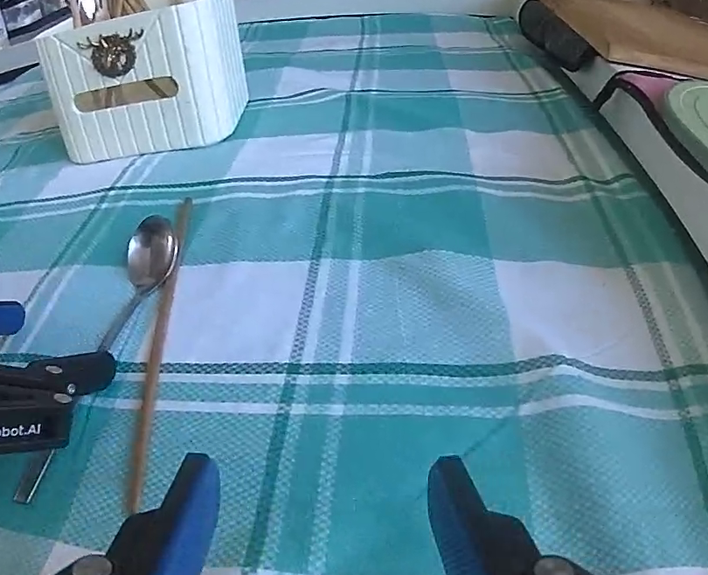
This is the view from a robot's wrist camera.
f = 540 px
Estimate the camera's range to pixel (323, 488). (Unit: cm) 18.8 cm
So which is further, pixel (666, 252) or pixel (579, 84)? pixel (579, 84)
Need to know the nearer one: pixel (624, 307) or pixel (560, 483). pixel (560, 483)
Estimate the distance from the camera to pixel (369, 398). (Unit: cm) 22.2 cm
Depth of pixel (461, 509) from the viewer in cm? 9.8 cm
